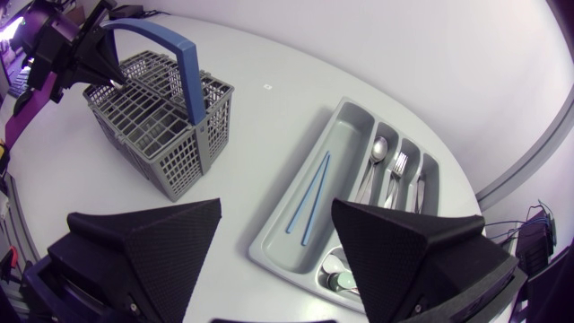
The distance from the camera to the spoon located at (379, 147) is 39 cm.
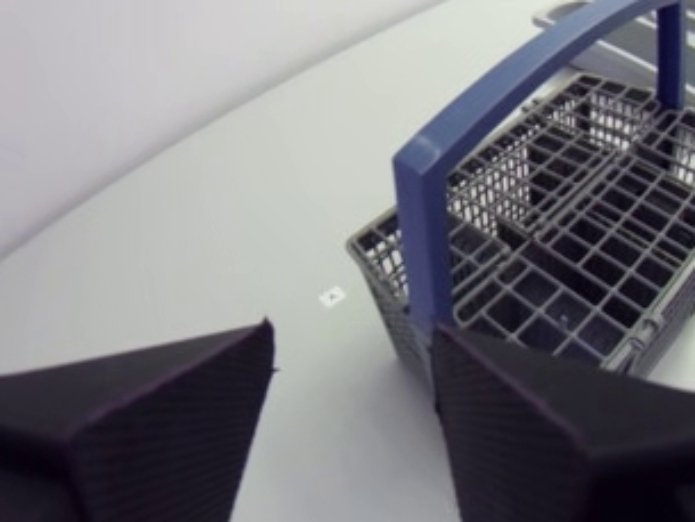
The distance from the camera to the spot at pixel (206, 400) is 8 cm.
